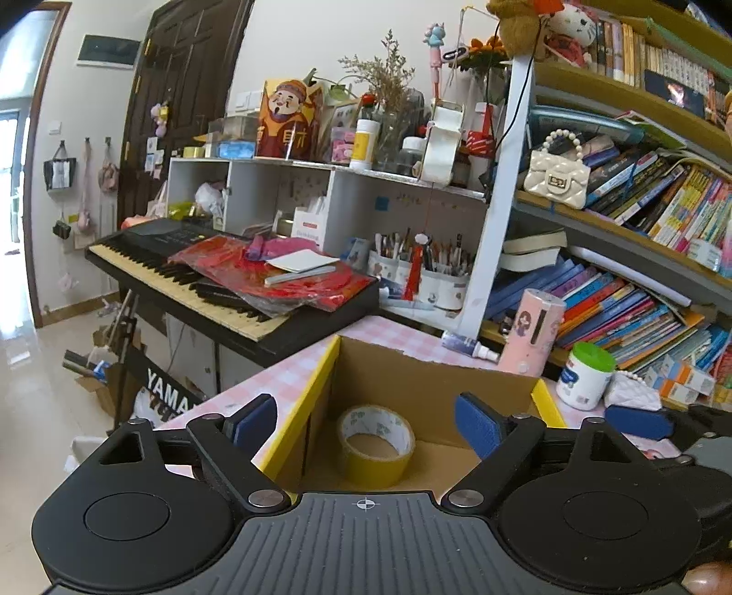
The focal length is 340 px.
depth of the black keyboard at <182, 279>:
72 centimetres
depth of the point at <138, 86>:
155 centimetres
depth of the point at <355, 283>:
73 centimetres
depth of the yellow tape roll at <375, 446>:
39 centimetres
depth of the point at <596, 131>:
51 centimetres
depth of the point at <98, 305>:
198 centimetres
